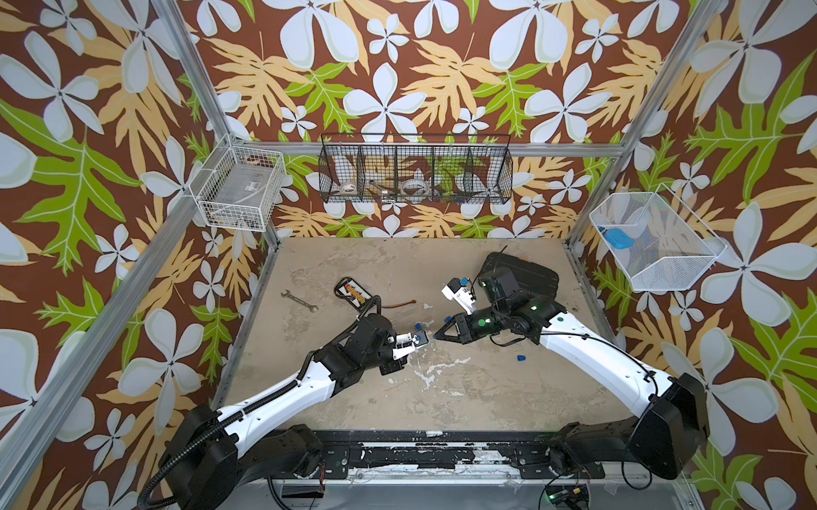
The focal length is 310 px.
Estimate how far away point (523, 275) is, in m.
1.045
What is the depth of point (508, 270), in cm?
62.4
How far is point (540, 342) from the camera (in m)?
0.567
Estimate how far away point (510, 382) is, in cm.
88.4
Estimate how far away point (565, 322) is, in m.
0.539
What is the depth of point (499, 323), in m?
0.646
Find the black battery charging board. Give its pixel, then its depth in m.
(347, 287), 1.062 m
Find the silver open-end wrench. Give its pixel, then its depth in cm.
(313, 308), 102.9 cm
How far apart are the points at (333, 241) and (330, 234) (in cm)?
3.4
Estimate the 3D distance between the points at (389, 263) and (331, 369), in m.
0.639
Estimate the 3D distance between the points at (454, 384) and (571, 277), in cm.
60.6
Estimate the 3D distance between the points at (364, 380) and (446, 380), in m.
0.232
